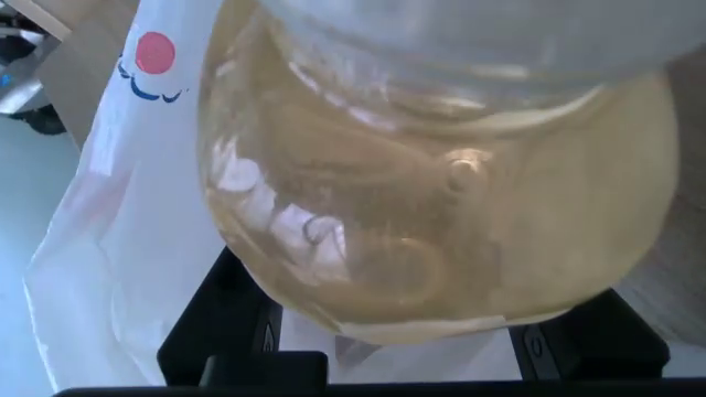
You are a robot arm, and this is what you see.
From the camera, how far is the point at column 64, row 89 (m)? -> 0.408 m.
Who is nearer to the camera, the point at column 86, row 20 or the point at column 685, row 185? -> The point at column 685, row 185.
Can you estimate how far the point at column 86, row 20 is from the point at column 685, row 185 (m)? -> 0.610 m.
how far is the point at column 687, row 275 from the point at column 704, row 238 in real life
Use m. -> 0.023 m.
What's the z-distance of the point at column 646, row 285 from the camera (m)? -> 0.190 m.
